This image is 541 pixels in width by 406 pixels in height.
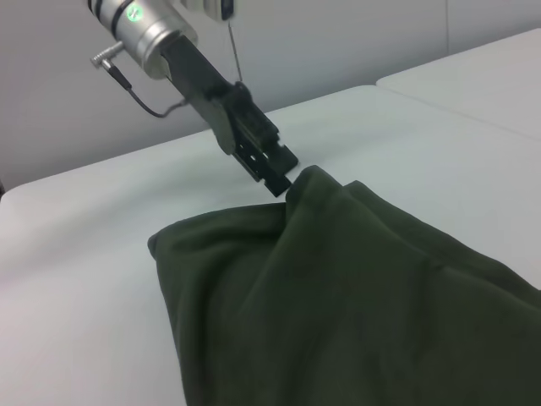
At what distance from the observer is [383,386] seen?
304 mm

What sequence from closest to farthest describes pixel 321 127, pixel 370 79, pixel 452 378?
pixel 452 378 < pixel 321 127 < pixel 370 79

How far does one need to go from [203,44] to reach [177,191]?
0.315 meters

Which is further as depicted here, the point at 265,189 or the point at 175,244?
the point at 265,189

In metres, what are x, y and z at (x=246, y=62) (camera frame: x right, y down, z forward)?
(-0.049, -0.243, 0.875)

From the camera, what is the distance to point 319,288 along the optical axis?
39.3cm

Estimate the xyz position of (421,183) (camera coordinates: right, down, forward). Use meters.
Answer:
(0.152, -0.022, 0.534)

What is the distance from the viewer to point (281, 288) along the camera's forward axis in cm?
40.3

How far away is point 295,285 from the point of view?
403 mm

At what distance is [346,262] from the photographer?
0.418 metres

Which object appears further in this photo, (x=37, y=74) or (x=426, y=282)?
(x=37, y=74)

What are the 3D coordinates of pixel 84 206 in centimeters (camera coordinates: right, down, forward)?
(-24.3, 0.3, 65.5)

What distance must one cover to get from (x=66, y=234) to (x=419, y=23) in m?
0.710

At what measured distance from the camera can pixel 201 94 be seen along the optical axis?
514mm

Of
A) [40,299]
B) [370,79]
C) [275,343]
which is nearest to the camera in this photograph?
[275,343]

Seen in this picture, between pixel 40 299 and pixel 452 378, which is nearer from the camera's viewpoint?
pixel 452 378

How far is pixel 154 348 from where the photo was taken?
1.270ft

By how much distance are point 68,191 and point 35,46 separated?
0.226 metres

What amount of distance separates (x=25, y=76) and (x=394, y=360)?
69.2cm

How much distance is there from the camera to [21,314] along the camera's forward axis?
465 mm

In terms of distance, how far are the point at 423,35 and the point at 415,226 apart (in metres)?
0.619

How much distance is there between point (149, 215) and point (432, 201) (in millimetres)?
317

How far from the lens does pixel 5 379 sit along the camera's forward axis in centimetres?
39.1
